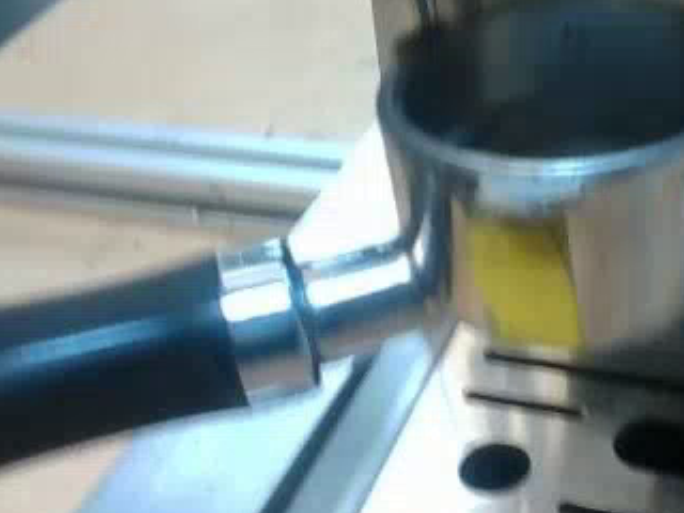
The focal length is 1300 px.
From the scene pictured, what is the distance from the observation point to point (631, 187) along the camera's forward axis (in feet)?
0.592

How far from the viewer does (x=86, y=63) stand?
688 mm

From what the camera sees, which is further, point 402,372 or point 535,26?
point 402,372

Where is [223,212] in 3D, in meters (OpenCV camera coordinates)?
(-0.047, -0.017, 0.533)

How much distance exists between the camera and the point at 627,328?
7.71 inches

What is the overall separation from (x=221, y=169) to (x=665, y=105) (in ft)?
1.067

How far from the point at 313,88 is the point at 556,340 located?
437mm

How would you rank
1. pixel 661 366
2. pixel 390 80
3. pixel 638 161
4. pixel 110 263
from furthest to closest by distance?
pixel 110 263 > pixel 661 366 > pixel 390 80 > pixel 638 161

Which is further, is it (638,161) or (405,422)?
(405,422)

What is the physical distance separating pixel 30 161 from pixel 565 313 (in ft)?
1.345

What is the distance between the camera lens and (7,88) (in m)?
0.679

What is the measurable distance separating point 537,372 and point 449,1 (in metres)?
0.104

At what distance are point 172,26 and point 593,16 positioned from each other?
20.02 inches

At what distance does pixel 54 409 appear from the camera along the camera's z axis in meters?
0.208

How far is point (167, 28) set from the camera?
27.67 inches

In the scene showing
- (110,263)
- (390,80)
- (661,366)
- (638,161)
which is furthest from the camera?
(110,263)

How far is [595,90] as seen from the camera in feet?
0.738

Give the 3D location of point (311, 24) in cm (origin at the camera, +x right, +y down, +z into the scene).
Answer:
(-1.5, -11.8, 67.7)

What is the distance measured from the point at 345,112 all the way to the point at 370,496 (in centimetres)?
29.9

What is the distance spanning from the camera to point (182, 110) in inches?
24.78

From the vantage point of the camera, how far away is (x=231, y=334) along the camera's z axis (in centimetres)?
20.9

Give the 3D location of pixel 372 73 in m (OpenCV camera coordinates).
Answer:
(0.015, -0.087, 0.624)

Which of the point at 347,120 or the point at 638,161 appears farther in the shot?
the point at 347,120
